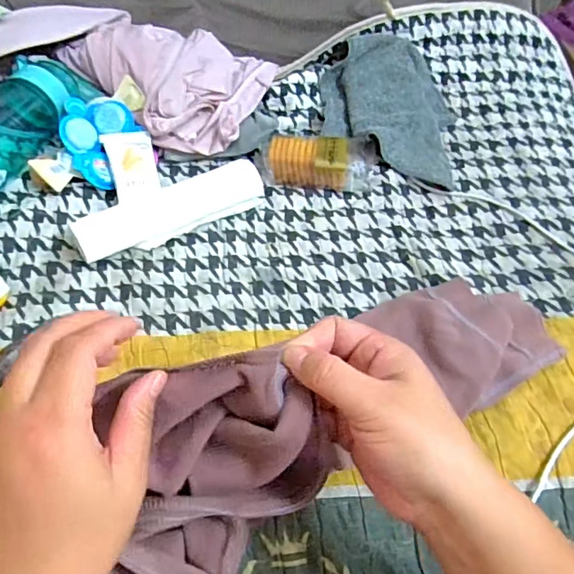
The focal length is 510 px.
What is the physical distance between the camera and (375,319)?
44.3 centimetres

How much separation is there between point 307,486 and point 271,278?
0.231 m

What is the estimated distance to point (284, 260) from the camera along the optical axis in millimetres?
505

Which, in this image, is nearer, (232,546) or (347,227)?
(232,546)

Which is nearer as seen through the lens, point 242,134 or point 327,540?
point 327,540

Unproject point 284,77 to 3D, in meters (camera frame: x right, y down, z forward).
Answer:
(-0.003, -0.256, 0.618)

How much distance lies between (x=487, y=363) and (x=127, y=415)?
0.282 meters

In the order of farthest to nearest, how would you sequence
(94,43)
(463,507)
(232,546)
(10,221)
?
1. (94,43)
2. (10,221)
3. (232,546)
4. (463,507)

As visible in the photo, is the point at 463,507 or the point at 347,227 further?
the point at 347,227

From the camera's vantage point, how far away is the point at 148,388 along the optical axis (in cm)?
25.7

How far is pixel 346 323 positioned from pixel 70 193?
0.368 meters

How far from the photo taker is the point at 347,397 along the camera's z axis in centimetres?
23.7

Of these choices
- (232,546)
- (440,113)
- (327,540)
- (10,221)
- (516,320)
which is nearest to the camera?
(232,546)

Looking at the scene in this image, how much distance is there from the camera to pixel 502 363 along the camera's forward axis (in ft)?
1.355

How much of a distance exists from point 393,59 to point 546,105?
205 millimetres

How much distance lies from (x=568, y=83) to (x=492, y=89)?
11.9cm

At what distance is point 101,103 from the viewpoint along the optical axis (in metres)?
0.539

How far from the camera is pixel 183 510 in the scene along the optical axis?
28.6 cm

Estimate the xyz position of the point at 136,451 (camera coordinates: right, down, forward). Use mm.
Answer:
(-71, 78, 239)

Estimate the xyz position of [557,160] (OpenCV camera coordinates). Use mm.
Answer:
(313, -147, 586)

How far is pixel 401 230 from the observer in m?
0.521

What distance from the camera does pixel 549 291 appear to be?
18.57 inches

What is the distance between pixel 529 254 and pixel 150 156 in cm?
40.0
